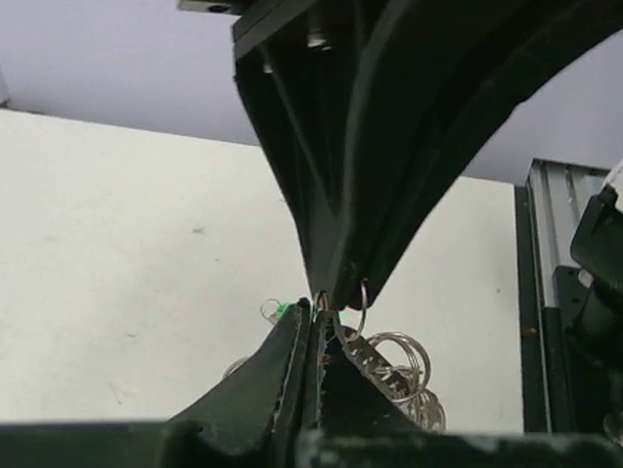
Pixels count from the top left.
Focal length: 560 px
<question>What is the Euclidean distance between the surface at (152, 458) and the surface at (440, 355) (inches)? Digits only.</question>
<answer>17.2</answer>
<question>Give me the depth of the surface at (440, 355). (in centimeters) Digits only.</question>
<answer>44.7</answer>
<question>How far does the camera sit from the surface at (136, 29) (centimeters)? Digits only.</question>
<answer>72.0</answer>
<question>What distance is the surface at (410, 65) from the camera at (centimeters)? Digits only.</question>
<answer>10.3</answer>
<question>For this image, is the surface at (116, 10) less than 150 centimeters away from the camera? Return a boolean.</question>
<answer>True</answer>
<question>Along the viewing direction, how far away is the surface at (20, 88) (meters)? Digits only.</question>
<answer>0.819</answer>
